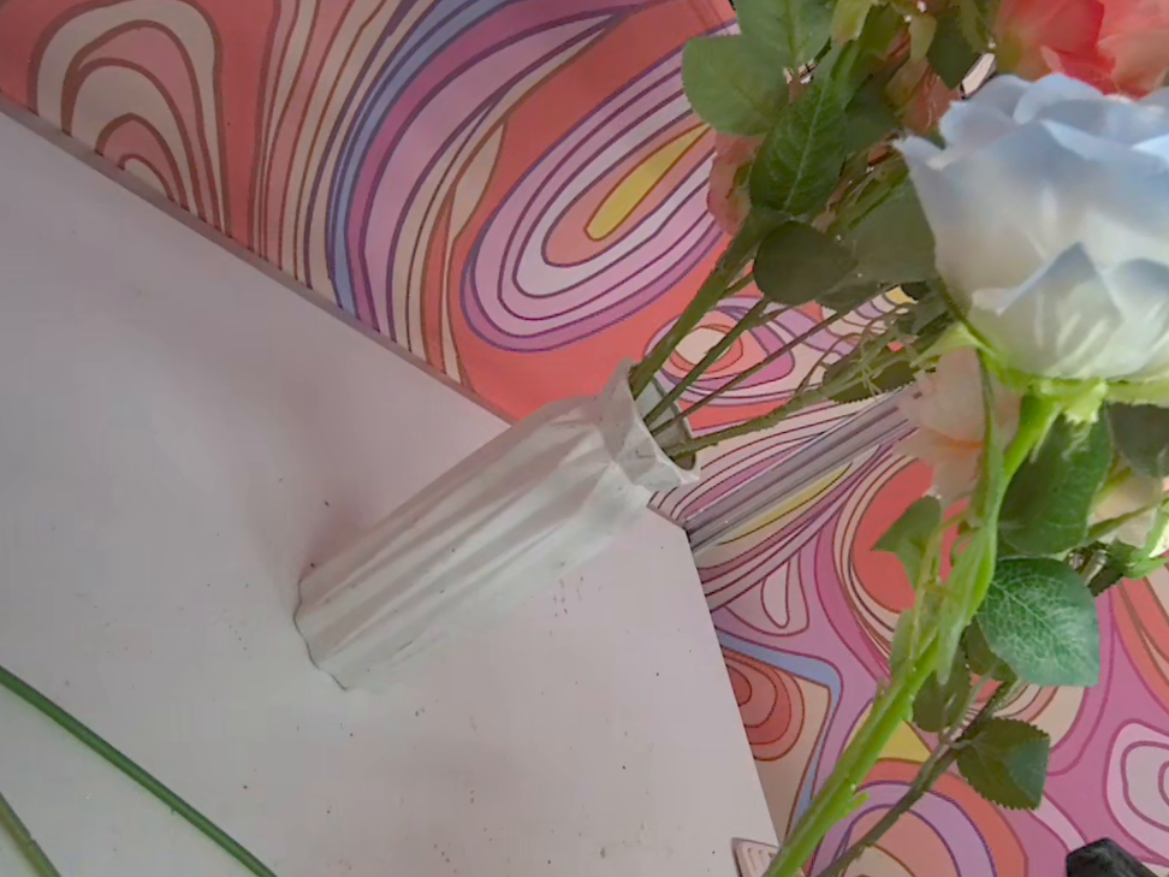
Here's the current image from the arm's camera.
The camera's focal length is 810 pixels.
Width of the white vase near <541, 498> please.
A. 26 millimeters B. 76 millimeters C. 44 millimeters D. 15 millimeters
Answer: B
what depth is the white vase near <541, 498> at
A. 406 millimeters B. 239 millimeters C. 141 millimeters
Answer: A
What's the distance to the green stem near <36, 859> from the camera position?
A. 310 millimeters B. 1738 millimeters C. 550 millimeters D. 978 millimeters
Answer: A
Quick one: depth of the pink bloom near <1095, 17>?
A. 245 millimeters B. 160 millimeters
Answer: A
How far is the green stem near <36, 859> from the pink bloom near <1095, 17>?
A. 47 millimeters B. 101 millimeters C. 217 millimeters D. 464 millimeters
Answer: D
